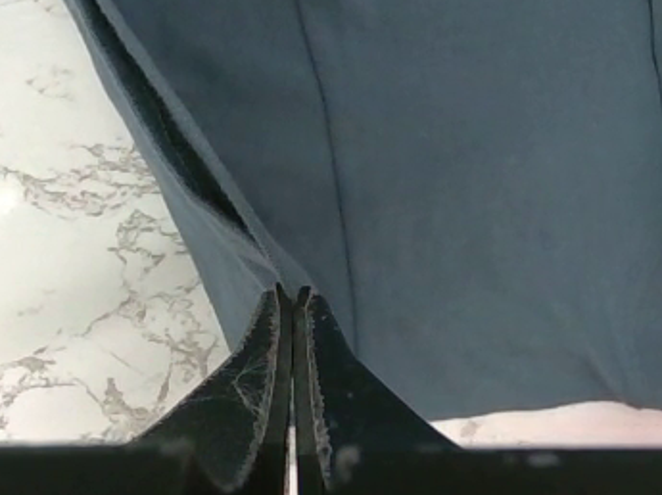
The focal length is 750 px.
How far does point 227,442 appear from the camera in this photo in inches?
3.12

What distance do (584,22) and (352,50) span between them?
3.83 inches

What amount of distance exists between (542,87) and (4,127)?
0.636 feet

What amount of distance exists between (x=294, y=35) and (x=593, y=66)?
0.408ft

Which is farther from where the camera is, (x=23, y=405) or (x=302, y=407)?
(x=23, y=405)

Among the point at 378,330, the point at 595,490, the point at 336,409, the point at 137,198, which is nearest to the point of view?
the point at 595,490

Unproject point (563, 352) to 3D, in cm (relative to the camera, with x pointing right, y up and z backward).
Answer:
(9.7, -4.4, -32.0)

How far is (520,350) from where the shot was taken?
314 mm

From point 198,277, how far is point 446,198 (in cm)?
9.7

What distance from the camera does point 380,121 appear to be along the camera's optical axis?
267mm

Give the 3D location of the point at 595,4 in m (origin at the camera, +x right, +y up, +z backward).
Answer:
(0.102, 0.094, -0.287)

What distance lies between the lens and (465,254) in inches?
11.57

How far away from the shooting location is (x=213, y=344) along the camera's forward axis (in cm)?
27.1

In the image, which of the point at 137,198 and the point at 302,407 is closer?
the point at 302,407

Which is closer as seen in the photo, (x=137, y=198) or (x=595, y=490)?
(x=595, y=490)

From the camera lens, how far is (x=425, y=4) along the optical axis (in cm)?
26.2

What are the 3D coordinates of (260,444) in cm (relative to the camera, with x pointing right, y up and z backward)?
(-0.7, -2.0, -7.9)

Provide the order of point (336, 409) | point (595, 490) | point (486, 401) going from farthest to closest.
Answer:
point (486, 401)
point (336, 409)
point (595, 490)

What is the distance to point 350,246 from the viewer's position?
0.28m

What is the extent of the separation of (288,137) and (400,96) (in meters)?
0.04

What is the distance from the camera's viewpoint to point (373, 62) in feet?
0.85

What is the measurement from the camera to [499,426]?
0.33 metres

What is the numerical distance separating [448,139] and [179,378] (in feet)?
0.43
